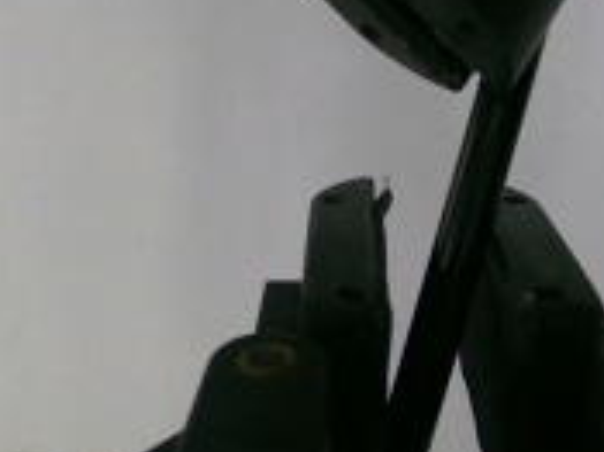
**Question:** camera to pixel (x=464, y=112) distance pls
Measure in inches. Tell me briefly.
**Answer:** The range from the camera to pixel (x=464, y=112) is 7.0 inches.

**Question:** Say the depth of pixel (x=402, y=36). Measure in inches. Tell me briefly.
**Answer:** From the lens, pixel (x=402, y=36) is about 3.2 inches away.

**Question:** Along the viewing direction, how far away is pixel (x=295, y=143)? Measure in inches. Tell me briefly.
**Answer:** The z-distance from the camera to pixel (x=295, y=143) is 8.6 inches.

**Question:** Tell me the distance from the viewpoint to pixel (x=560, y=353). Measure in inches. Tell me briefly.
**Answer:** The distance between the lens and pixel (x=560, y=353) is 2.8 inches.

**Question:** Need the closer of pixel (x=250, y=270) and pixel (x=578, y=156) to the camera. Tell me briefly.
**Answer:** Comparing pixel (x=250, y=270) with pixel (x=578, y=156), the nearer to the camera is pixel (x=578, y=156).

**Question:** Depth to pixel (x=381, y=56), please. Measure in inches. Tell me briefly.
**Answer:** The z-distance from the camera to pixel (x=381, y=56) is 7.8 inches.

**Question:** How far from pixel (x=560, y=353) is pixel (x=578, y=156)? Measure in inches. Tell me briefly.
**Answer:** A straight line from pixel (x=578, y=156) to pixel (x=560, y=353) would be 3.8 inches long.

